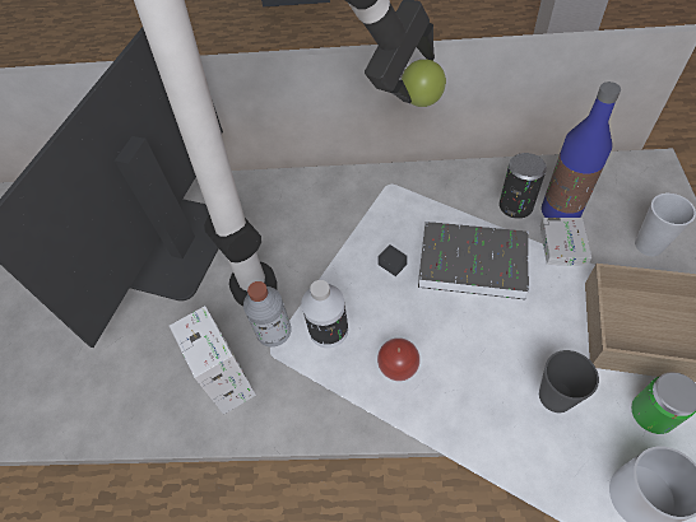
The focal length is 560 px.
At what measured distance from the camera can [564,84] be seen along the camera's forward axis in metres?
1.154

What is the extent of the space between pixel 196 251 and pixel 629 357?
2.547 feet

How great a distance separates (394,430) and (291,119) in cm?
70.5

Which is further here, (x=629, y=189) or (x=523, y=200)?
(x=629, y=189)

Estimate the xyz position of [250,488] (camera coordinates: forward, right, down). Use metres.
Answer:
(1.618, -0.280, 0.652)

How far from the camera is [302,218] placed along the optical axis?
1124mm

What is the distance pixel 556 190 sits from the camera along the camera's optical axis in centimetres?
101.3

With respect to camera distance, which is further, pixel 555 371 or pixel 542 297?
pixel 542 297

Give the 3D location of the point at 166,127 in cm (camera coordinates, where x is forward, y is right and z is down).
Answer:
(97.1, -31.9, -23.4)

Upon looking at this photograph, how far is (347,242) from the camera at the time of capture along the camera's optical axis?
3.548 feet

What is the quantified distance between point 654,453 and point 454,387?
0.948 feet

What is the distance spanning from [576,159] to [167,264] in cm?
76.4

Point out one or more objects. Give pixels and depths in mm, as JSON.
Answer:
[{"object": "book", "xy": [474, 260], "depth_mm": 1006}, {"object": "can", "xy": [522, 185], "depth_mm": 1003}, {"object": "box", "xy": [212, 360], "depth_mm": 789}, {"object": "monitor", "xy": [105, 204], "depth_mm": 861}]

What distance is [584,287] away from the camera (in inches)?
39.18

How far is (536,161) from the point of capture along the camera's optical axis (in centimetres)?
100.5

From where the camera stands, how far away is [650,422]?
2.715ft

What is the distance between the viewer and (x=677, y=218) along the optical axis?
0.982 m

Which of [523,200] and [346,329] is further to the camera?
[523,200]
